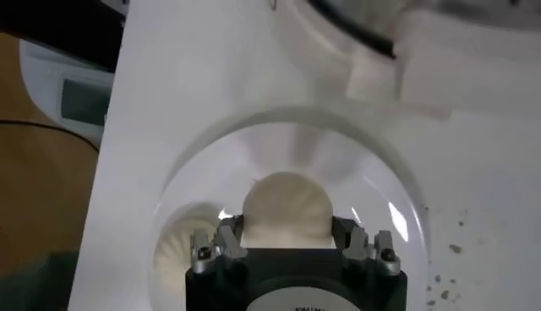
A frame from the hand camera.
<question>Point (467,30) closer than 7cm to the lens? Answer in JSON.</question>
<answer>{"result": false}</answer>
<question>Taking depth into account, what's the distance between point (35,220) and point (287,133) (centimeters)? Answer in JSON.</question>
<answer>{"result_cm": 132.0}</answer>
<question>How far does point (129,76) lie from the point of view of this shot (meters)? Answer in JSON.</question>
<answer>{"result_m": 0.337}</answer>
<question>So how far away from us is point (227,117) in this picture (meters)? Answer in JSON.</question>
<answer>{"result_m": 0.334}</answer>
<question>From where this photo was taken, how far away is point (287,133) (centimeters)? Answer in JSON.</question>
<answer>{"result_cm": 30.4}</answer>
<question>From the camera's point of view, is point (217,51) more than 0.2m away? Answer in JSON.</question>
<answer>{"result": true}</answer>
